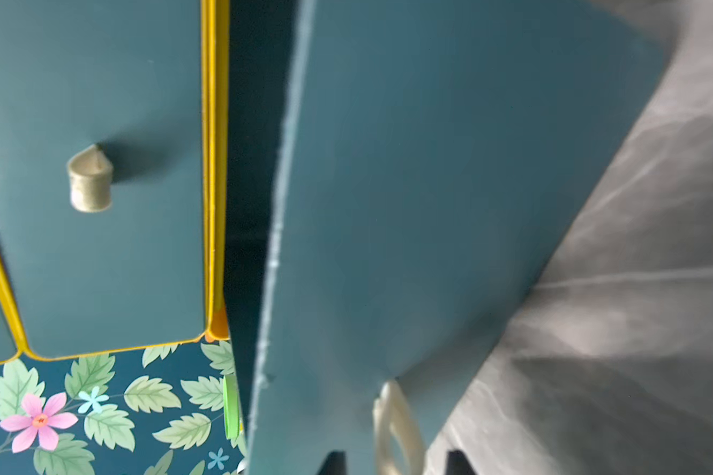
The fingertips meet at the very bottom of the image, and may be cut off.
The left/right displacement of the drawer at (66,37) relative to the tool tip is 99 millimetres left.
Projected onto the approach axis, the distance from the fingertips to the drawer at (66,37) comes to 65 millimetres.
